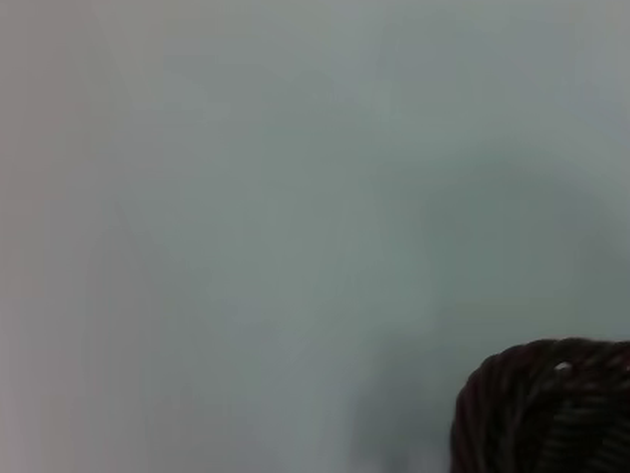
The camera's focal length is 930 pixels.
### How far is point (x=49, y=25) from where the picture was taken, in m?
Depth: 0.426 metres.

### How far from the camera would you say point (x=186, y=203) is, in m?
That's 0.385 metres.

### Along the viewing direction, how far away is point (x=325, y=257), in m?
About 0.383 metres from the camera.

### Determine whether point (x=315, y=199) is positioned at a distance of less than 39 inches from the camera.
yep

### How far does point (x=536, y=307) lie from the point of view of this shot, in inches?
Maybe 15.4 inches.

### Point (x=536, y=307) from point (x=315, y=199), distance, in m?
Just about 0.105 metres.

